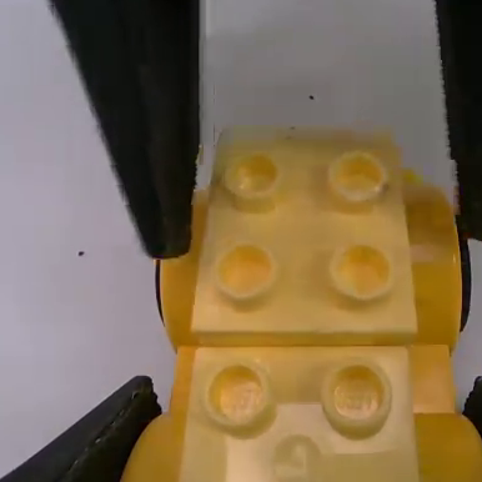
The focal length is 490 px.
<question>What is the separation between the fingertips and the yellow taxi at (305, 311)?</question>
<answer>Roughly 1.3 inches.</answer>
